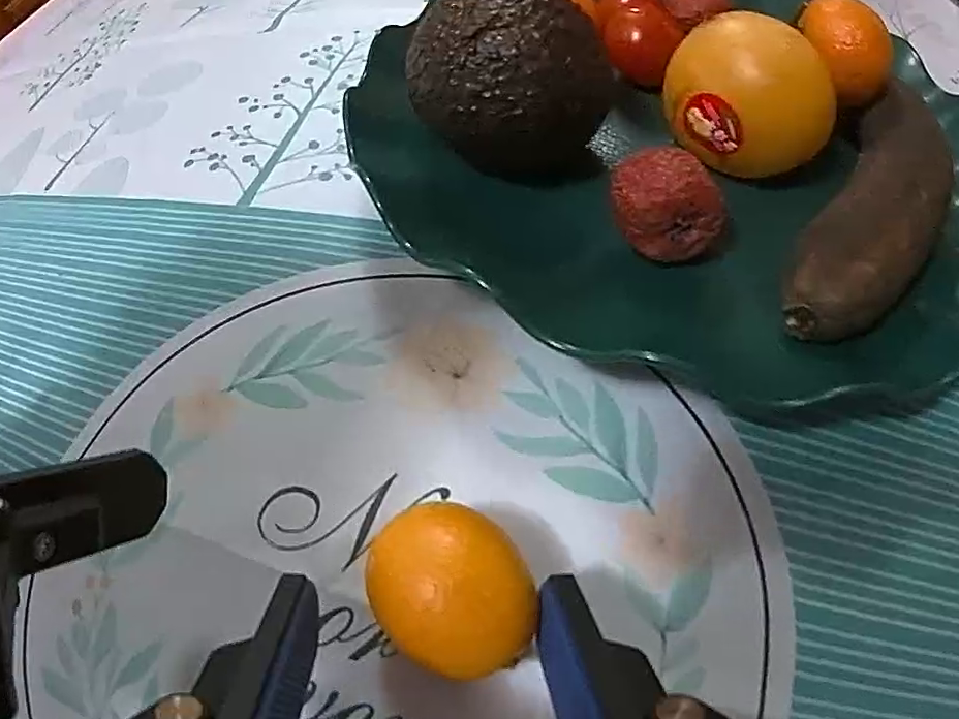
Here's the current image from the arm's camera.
**If a robot misplaced the yellow-orange round fruit at pixel x=747, y=90 onto the orange at pixel x=450, y=584's location, which direction in the image fixes it, left or right?
Options: left | right**
right

**From the camera's view, which side of the yellow-orange round fruit at pixel x=747, y=90 faces away from the orange at pixel x=450, y=584, right or left, so a sideways reach there won't hit the orange at pixel x=450, y=584?
Options: right | left**
right

**Does the right side of the frame lie nearer to the brown rough ball-shaped fruit at pixel x=668, y=197 than the left side does?
Options: no | yes**
yes

